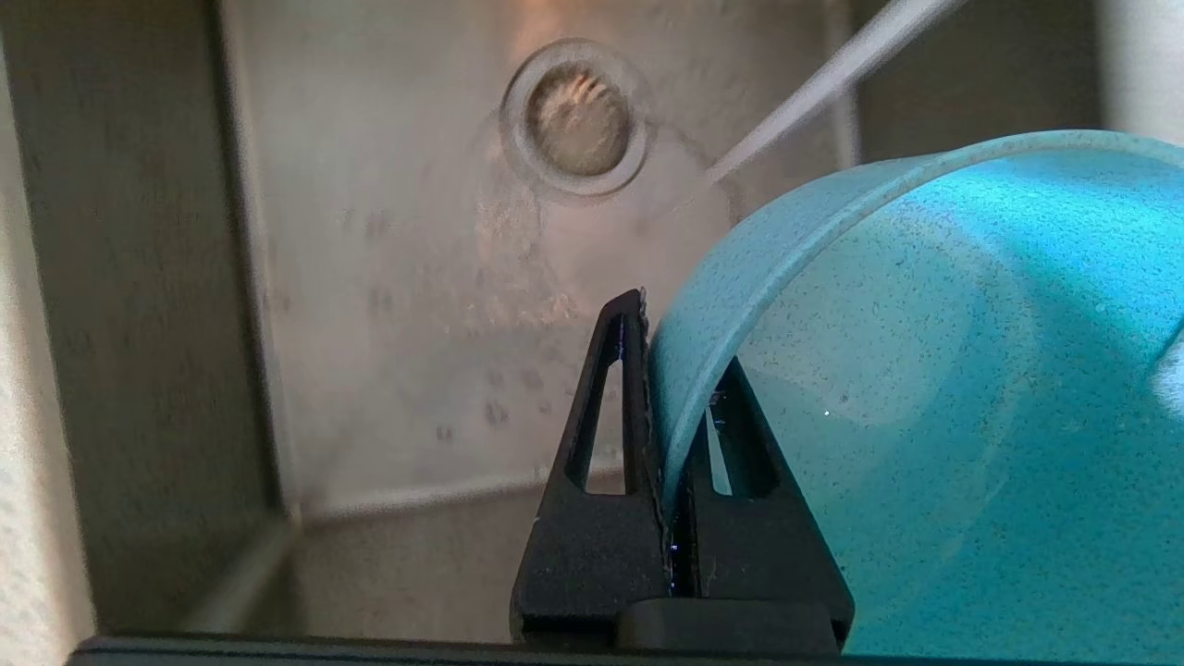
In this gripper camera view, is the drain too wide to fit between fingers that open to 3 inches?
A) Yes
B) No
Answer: A
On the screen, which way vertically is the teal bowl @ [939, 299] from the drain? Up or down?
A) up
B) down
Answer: B
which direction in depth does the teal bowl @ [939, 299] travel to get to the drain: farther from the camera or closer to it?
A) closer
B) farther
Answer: B
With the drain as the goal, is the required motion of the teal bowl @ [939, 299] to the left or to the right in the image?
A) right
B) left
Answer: B
